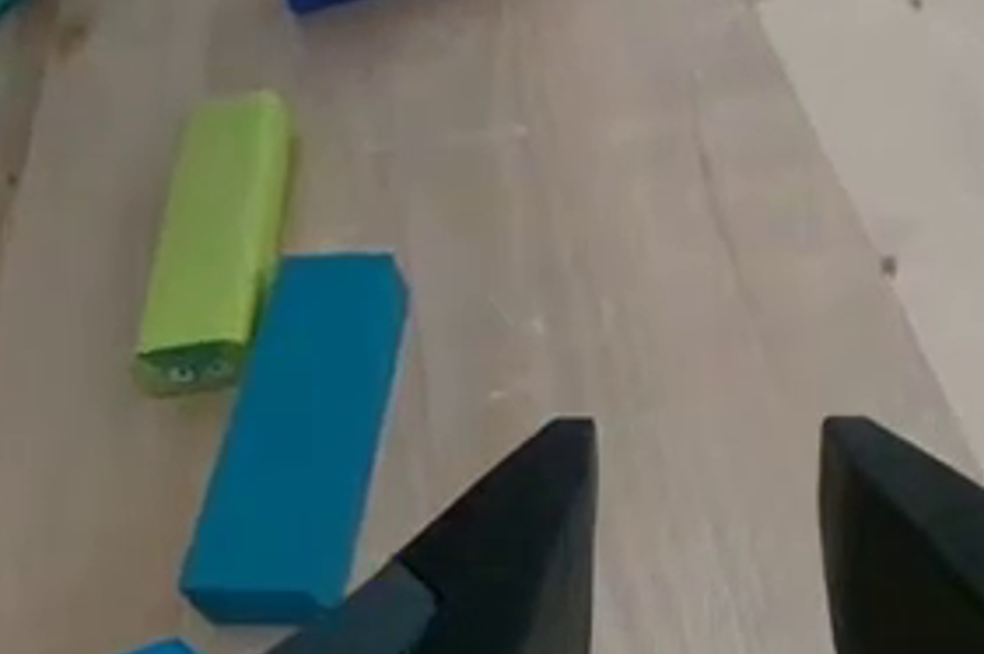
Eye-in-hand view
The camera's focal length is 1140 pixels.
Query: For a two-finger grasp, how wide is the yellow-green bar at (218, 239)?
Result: 2.6 cm
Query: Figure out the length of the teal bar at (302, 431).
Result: 7.4 cm
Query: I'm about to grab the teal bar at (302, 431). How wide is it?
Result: 2.8 cm
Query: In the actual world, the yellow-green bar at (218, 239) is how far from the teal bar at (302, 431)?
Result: 5.7 cm
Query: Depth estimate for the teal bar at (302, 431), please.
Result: 20.4 cm
